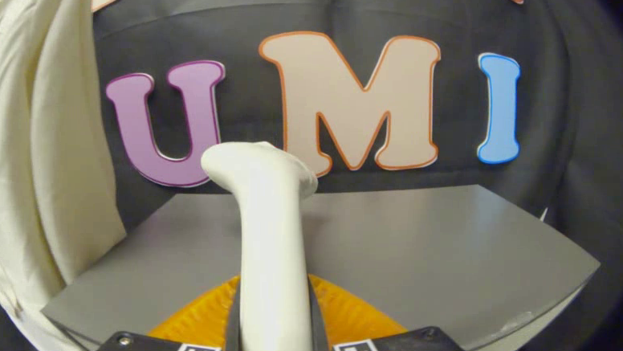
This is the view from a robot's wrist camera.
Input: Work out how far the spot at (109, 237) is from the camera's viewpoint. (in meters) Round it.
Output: I'd estimate 0.22 m.
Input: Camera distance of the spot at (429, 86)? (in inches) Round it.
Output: Approximately 18 in.
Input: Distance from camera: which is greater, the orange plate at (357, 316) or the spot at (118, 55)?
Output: The spot at (118, 55) is the farther one.
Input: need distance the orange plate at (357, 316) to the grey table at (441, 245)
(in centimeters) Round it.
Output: Around 18 cm.
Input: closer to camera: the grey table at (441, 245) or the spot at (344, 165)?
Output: The grey table at (441, 245) is closer.
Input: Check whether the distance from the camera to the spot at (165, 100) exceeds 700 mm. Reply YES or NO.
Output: NO.
